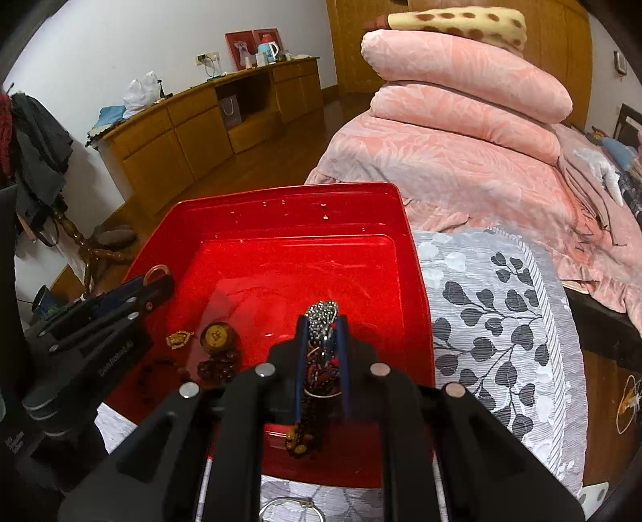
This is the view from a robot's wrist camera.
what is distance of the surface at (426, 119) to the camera 0.578 m.
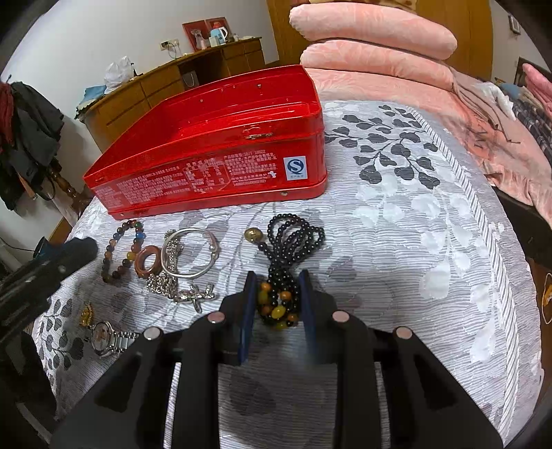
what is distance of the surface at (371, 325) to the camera 0.099 m.
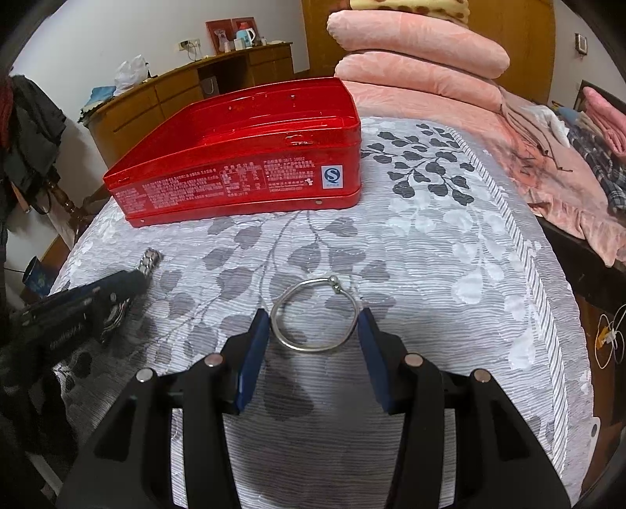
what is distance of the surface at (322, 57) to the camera 2.790 m.
